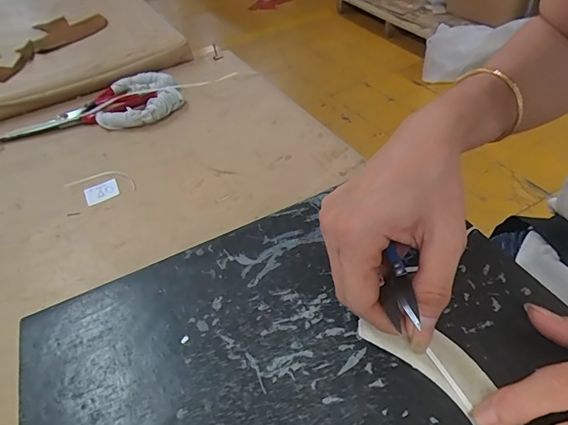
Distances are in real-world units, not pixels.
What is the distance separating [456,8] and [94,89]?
1.809m

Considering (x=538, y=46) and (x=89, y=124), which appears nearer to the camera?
(x=538, y=46)

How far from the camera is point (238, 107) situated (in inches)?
18.57

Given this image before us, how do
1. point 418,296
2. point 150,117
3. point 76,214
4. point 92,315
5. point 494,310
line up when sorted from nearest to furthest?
point 418,296 < point 494,310 < point 92,315 < point 76,214 < point 150,117

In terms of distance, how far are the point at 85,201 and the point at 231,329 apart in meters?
0.225

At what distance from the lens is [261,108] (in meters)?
0.460

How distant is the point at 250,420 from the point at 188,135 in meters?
0.315

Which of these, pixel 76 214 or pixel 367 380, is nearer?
pixel 367 380

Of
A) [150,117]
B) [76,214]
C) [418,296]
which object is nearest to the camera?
[418,296]

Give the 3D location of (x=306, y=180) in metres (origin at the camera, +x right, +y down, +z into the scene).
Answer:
(0.021, -0.030, 0.370)

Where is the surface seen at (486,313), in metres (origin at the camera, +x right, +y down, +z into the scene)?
(0.120, 0.060, 0.237)

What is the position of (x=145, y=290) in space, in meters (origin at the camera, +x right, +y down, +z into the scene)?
(-0.095, 0.053, 0.273)

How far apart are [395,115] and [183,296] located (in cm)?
161.3

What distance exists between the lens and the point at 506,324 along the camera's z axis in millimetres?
231

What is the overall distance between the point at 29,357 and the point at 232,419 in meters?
0.138

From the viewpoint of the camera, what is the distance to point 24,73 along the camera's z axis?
0.540 meters

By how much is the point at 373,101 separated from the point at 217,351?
67.07 inches

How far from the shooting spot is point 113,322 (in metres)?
0.258

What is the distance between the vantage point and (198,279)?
27.5 cm

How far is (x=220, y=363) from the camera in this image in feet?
0.760

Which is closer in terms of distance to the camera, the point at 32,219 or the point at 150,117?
the point at 32,219

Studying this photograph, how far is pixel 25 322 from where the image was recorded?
26.7 centimetres

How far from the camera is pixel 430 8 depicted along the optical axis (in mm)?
2051
